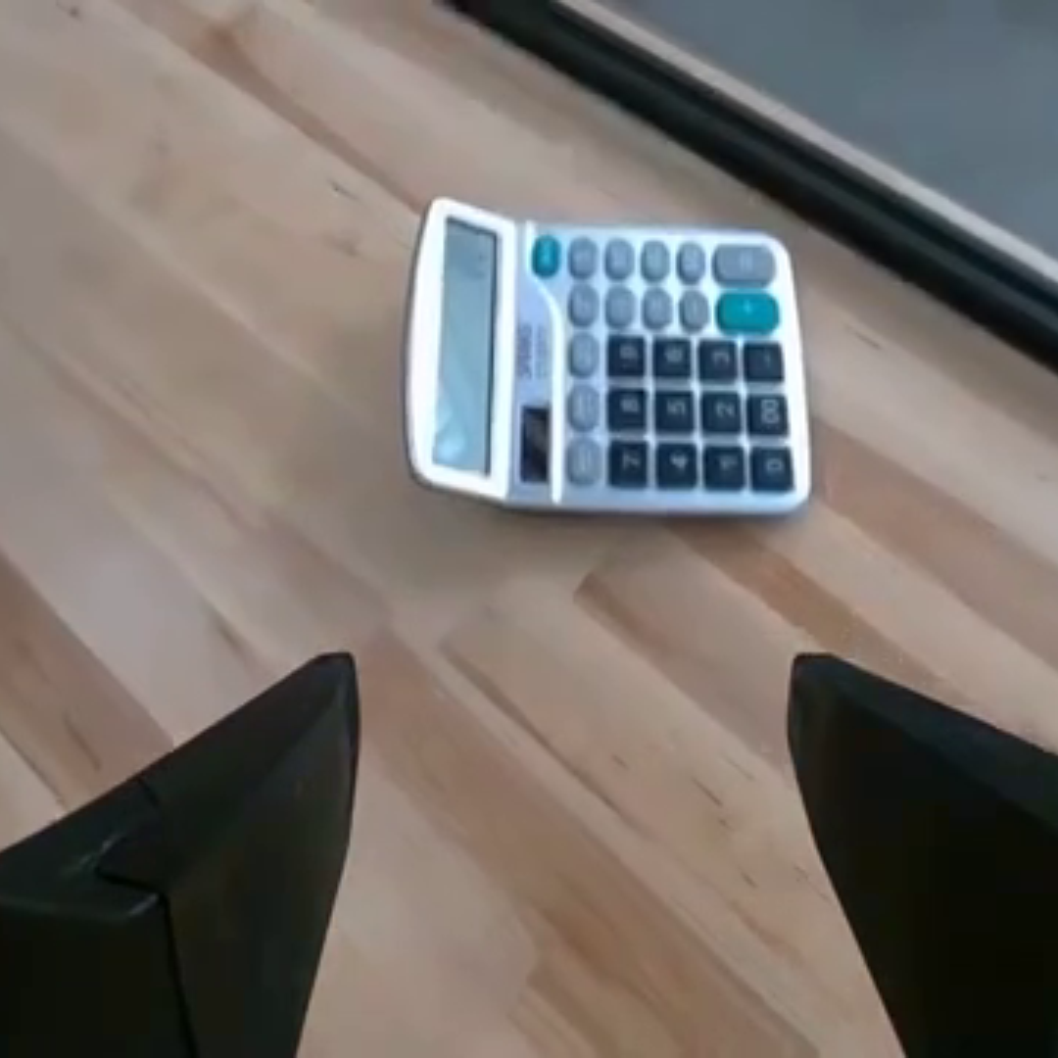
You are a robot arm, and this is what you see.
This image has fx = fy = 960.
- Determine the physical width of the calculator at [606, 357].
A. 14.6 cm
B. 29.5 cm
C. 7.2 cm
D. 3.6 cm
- A
